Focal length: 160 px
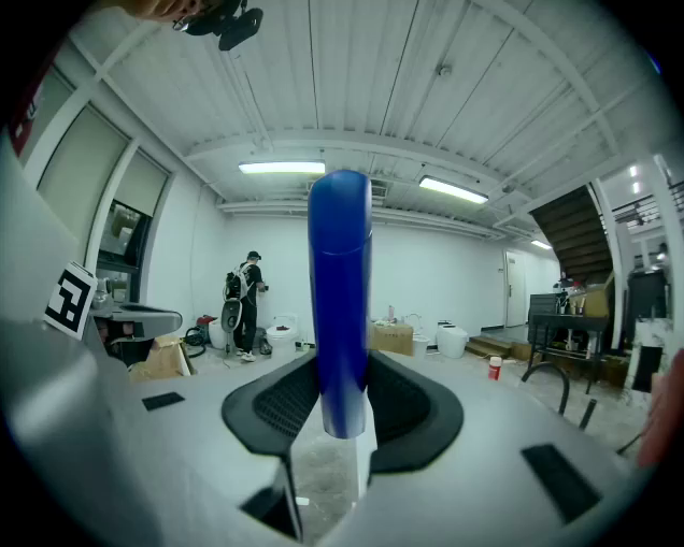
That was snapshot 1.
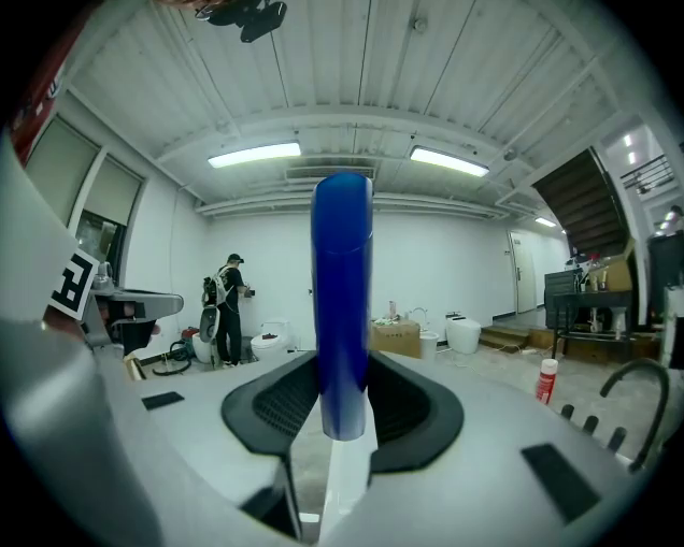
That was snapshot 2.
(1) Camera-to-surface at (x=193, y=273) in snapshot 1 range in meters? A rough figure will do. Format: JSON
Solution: {"estimate_m": 2.3}
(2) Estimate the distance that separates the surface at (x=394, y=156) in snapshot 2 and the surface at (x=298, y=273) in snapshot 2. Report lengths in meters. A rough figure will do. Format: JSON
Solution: {"estimate_m": 2.4}
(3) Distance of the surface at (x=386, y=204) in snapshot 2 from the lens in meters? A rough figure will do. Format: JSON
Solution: {"estimate_m": 2.8}
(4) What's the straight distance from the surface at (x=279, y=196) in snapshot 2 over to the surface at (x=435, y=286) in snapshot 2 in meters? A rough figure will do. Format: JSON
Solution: {"estimate_m": 3.1}
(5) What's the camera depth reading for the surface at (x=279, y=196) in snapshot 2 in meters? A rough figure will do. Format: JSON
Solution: {"estimate_m": 2.3}
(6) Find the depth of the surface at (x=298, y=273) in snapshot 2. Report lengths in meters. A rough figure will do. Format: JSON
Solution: {"estimate_m": 2.7}
